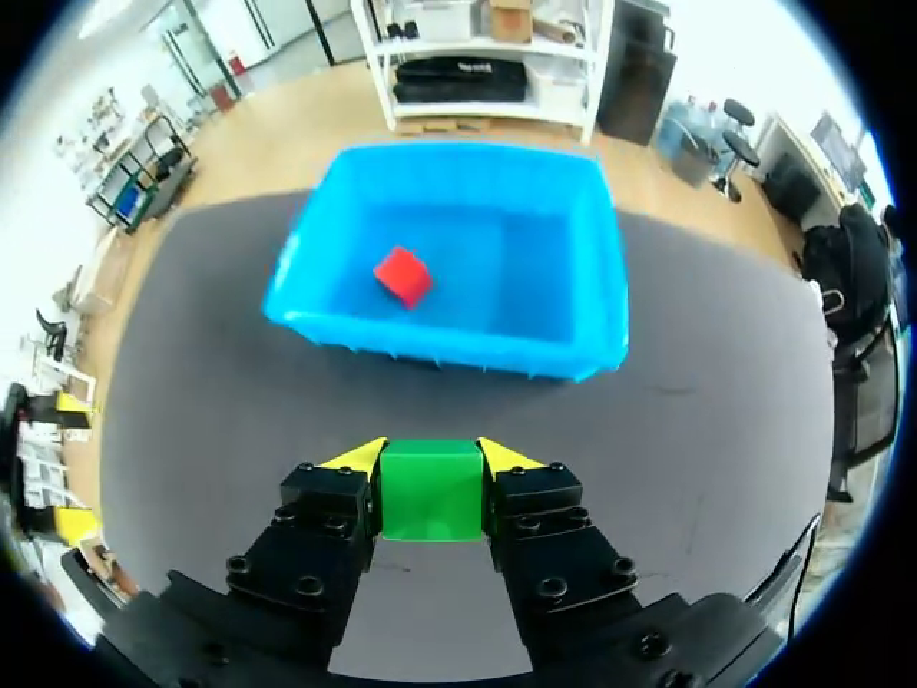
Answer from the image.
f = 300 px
Between the blue plastic box and the green cube seen at [430, 489], which is further from where the shot was taken?
A. the green cube
B. the blue plastic box
Answer: B
In this image, is the red cube seen at [403, 274] narrower than 8 cm?
A. No
B. Yes
Answer: B
Q: distance between the red cube seen at [403, 274] and the blue plastic box seen at [585, 298]?
A. 13.5 cm
B. 6.6 cm
Answer: A
